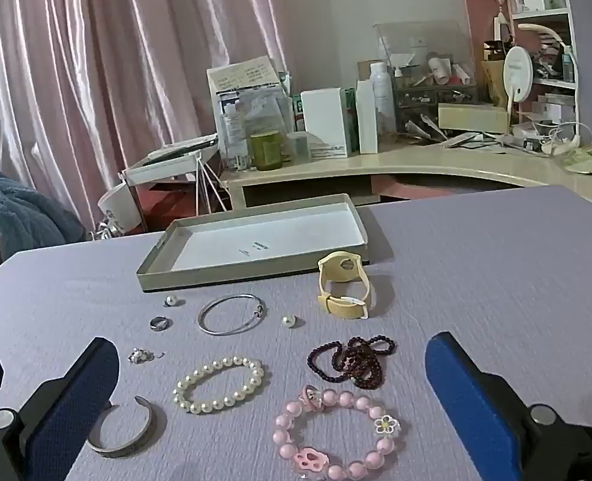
Is the spot at (20,144) further back in the scene than the spot at (450,242)?
A: No
B: Yes
Answer:
B
Which one is farther, camera-wise: the spot at (569,119) or the spot at (16,130)?
A: the spot at (16,130)
B: the spot at (569,119)
Answer:
A
Work out which of the spot at (343,409) and the spot at (505,90) is closer to the camera.
A: the spot at (505,90)
B: the spot at (343,409)
Answer:
B
camera to the spot at (497,101) distance pls
A: 375 millimeters
B: 1028 millimeters
C: 621 millimeters
Answer:
B
Using depth, how far is the spot at (505,90) from the spot at (450,242)?
A: 211 millimeters
B: 829 millimeters
C: 419 millimeters
D: 107 millimeters
Answer:
B
